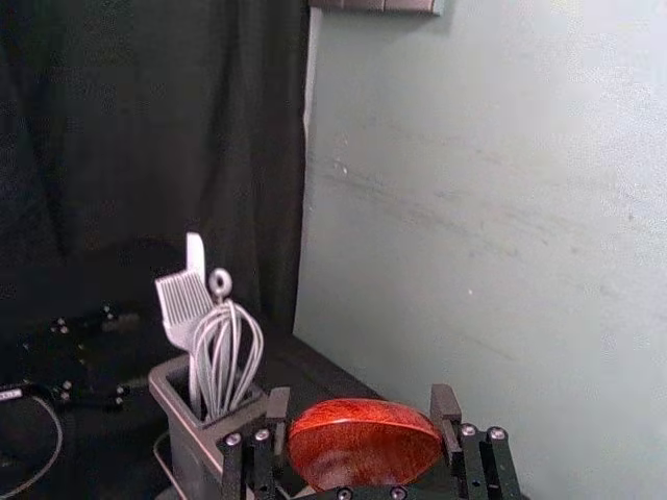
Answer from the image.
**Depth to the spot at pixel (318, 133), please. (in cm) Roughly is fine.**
Roughly 88 cm from the viewpoint.

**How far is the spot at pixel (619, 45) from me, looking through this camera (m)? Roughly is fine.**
About 0.52 m.

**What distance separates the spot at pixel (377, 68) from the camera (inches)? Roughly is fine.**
Somewhere near 29 in.

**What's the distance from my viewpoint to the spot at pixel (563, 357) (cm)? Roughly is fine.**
67 cm, roughly.

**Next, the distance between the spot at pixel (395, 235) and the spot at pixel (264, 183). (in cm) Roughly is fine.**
I'd say 32 cm.

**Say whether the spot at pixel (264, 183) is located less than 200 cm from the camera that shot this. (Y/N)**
Y.

